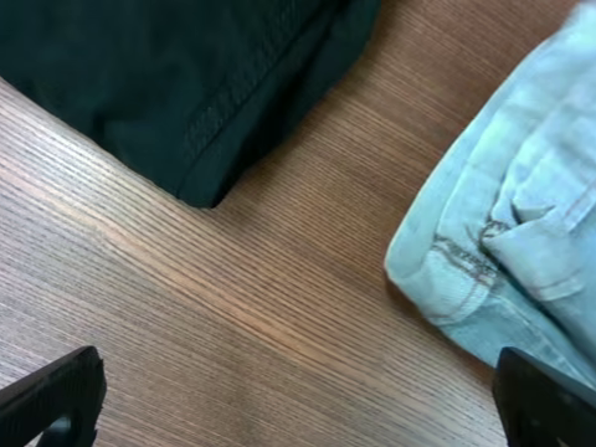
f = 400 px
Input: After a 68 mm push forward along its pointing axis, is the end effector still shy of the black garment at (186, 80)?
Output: yes
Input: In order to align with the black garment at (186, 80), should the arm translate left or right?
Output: left
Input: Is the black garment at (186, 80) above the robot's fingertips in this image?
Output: yes
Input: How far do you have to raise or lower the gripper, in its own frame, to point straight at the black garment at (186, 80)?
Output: 53 mm up
